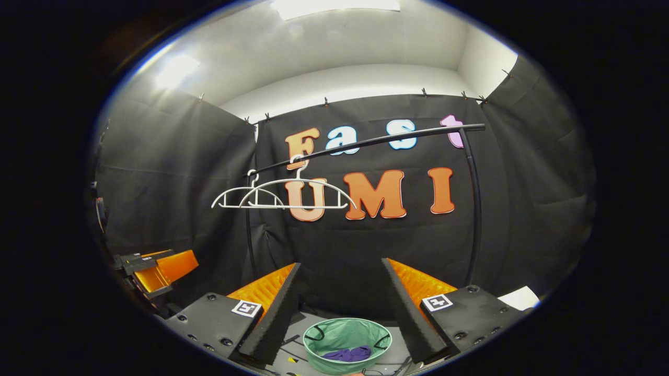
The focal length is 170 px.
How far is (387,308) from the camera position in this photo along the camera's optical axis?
2.928 ft

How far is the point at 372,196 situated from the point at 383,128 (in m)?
0.542

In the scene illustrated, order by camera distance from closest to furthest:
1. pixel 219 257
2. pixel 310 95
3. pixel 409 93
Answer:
pixel 219 257 → pixel 409 93 → pixel 310 95

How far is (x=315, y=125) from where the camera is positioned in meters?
1.221

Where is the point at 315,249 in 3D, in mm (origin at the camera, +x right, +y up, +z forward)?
(-146, -475, 1140)

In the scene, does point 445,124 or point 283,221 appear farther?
point 283,221

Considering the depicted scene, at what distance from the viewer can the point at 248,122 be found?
128.2 centimetres

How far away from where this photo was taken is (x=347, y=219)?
1.079 meters

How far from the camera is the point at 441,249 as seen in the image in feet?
2.786

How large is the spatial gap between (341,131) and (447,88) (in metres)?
1.526

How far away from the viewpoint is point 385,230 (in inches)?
38.91

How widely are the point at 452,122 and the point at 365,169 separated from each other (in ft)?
2.573

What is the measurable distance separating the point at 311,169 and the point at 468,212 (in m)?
1.130

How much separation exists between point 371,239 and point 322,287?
0.595m

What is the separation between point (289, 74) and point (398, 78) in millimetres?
1469

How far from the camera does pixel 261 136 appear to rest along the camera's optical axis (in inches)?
53.78

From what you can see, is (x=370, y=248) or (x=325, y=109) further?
(x=325, y=109)

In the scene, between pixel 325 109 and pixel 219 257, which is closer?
pixel 219 257

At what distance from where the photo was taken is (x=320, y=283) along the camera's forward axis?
1.102m

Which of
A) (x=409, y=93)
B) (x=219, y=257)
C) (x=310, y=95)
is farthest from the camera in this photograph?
(x=310, y=95)

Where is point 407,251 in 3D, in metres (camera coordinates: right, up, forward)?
(0.450, -0.428, 0.923)

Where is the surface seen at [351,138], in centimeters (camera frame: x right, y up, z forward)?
(11.1, 42.7, 111.6)

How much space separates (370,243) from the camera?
3.316 ft
